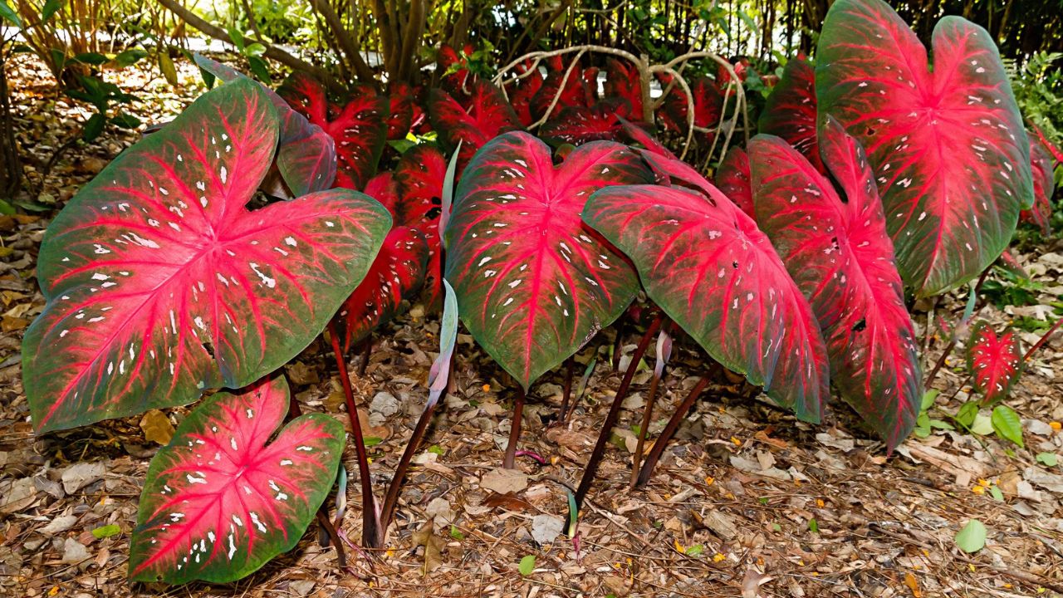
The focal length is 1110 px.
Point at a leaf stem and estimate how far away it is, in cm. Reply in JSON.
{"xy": [360, 448], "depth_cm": 83.3}
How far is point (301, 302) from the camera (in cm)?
71.4
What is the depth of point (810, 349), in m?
0.789
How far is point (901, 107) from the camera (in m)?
0.900
